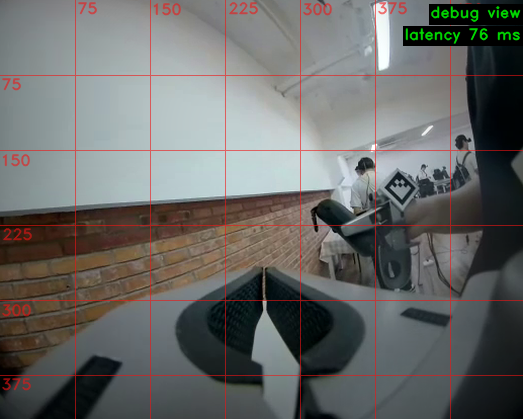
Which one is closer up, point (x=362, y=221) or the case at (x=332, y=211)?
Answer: Point (x=362, y=221).
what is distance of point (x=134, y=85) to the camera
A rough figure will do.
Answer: 15 in.
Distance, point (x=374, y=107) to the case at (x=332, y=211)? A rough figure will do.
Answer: 135 in.
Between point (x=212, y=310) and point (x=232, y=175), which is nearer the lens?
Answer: Point (x=212, y=310).
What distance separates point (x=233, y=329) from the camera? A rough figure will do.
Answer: 3 in.
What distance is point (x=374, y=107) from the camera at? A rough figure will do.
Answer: 87 in.
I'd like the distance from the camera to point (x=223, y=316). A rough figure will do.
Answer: 3 in.
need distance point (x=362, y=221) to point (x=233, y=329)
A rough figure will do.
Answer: 11 in.
